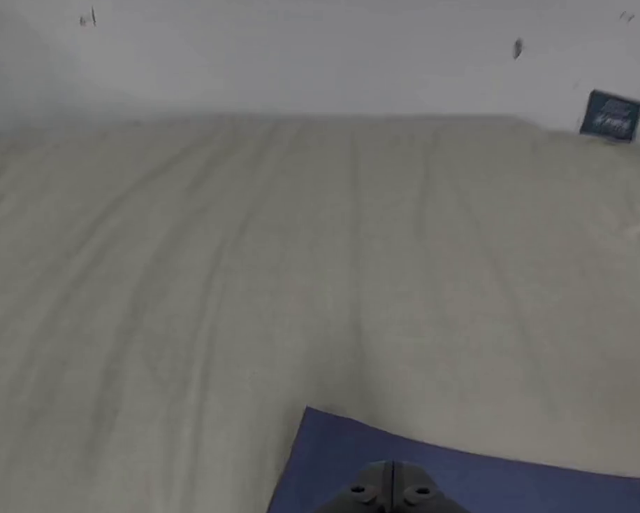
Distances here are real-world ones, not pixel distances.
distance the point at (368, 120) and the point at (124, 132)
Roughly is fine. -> Approx. 51 cm
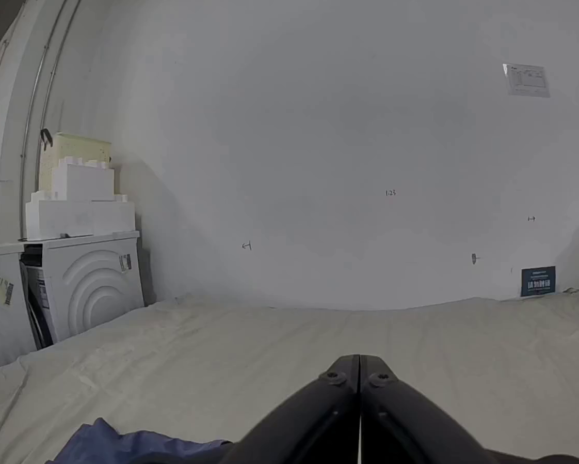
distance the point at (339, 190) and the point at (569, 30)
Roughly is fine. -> Approx. 148 cm
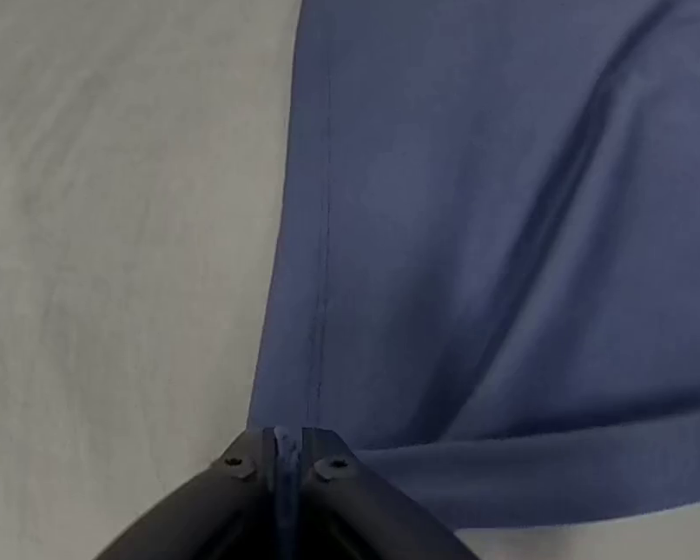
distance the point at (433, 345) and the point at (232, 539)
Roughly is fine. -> Approx. 10 cm
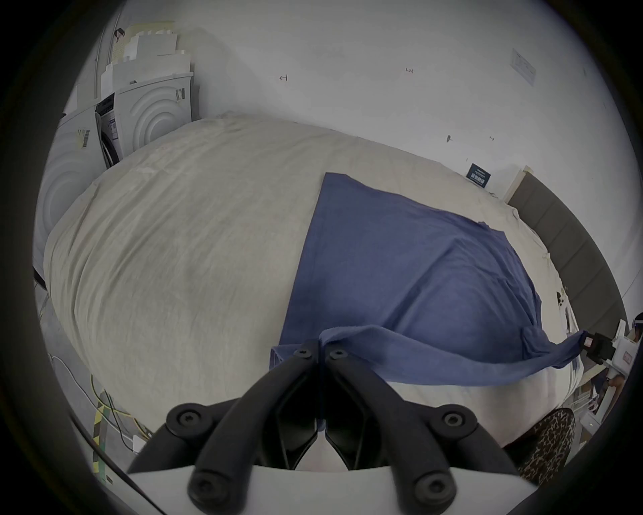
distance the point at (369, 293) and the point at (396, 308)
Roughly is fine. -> Approx. 4 cm
